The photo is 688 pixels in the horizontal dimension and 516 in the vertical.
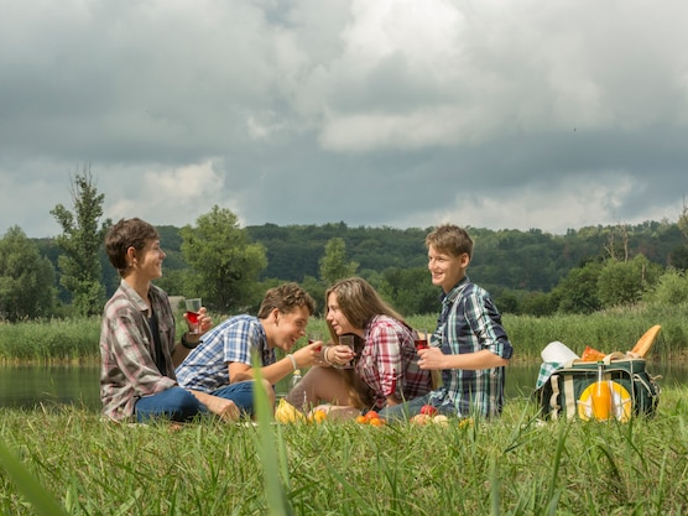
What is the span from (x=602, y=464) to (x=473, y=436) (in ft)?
1.28

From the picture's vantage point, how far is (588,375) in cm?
471

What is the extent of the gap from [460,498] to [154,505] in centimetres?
65

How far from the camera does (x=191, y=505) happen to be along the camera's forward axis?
2.05 m

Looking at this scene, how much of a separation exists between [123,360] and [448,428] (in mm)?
1896

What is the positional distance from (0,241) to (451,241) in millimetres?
48316

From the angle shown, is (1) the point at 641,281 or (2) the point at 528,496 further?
(1) the point at 641,281

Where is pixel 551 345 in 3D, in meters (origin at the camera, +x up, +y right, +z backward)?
(-0.47, 1.11, -5.05)

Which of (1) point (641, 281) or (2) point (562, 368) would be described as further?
(1) point (641, 281)

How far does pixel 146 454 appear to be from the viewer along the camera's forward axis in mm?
2890

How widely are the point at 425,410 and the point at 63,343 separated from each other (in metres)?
17.6

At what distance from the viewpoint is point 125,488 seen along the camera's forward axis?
7.55ft

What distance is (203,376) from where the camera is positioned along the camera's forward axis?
4.95 meters

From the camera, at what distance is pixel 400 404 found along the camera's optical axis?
16.3ft

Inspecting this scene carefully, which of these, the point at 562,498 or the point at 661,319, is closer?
the point at 562,498

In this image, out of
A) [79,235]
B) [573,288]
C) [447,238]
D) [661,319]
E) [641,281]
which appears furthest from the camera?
[573,288]

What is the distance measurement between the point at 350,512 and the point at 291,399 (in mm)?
3410

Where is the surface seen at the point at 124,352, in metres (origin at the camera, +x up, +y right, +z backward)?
(-0.43, -1.00, -4.30)

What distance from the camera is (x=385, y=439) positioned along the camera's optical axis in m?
2.94

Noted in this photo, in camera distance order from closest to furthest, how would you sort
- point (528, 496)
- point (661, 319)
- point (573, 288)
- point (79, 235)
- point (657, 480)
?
point (528, 496) → point (657, 480) → point (661, 319) → point (79, 235) → point (573, 288)

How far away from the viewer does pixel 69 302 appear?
6654 centimetres

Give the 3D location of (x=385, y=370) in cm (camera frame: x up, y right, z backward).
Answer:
(-59, 22, -496)

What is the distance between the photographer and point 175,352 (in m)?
5.07
